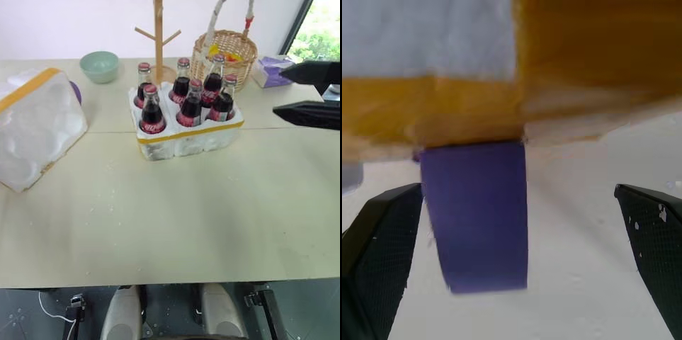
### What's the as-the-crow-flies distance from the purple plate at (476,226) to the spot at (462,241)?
Roughly 0.006 meters

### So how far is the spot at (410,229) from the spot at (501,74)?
Roughly 0.058 meters

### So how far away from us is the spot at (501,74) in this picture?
Roughly 0.057 meters

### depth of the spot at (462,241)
Roughly 0.085 meters

